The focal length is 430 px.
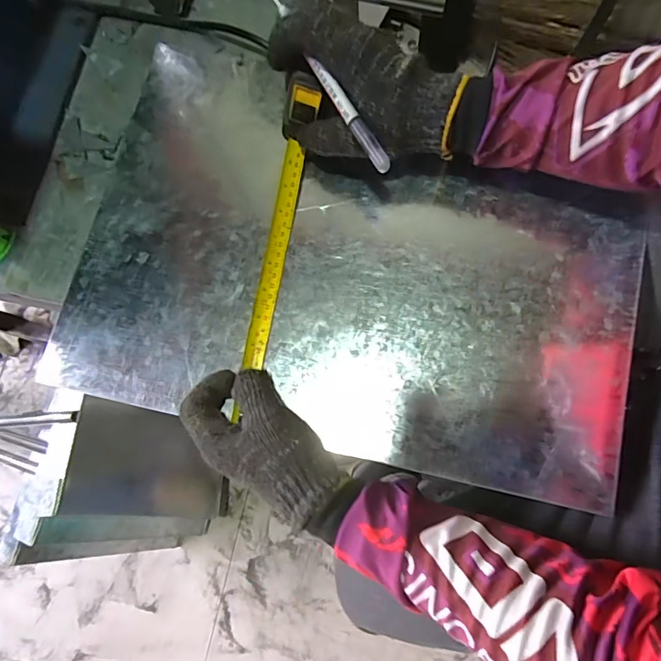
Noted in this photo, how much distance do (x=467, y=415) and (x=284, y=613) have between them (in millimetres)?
684

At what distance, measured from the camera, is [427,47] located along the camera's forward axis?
1.028 m

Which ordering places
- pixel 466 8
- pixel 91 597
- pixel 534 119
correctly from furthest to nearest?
pixel 466 8 > pixel 91 597 > pixel 534 119

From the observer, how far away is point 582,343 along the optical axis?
355 millimetres

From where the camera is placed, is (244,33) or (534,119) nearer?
(534,119)

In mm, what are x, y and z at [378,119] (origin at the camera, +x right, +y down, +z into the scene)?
(40, -167, 361)

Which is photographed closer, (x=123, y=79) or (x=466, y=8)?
(x=123, y=79)

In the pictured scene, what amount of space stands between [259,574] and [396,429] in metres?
0.644

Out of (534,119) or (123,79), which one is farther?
(123,79)

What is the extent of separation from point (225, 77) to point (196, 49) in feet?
0.137

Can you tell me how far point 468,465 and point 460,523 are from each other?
55 mm

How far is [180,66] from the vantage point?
0.476 metres

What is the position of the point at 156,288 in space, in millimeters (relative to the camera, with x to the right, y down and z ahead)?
(-157, -36, 413)

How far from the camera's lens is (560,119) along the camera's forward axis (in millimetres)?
321

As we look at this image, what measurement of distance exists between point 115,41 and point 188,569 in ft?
2.764

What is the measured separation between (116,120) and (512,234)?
40.5 centimetres

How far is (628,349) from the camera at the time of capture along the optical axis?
351mm

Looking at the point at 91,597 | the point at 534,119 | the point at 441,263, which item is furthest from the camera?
the point at 91,597

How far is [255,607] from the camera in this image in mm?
811

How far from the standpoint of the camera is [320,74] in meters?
0.362

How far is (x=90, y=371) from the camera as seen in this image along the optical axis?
0.394 m

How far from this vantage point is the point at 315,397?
371 mm

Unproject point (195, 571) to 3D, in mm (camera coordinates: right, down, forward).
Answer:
(-263, 478, 840)
